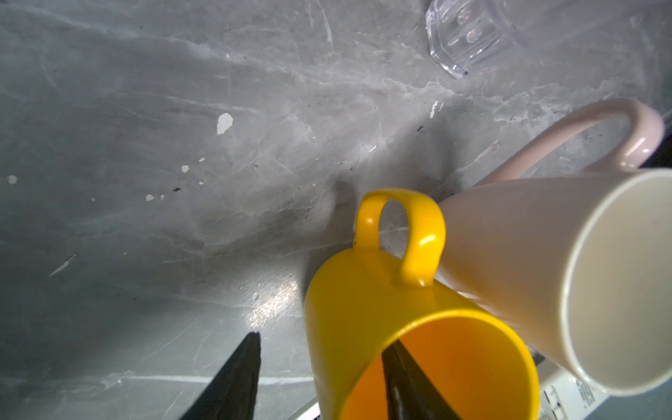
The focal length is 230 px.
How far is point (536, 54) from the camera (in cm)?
18.4
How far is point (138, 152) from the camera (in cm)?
14.2
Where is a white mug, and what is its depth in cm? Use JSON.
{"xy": [558, 248], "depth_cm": 8.3}
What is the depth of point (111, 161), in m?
0.140
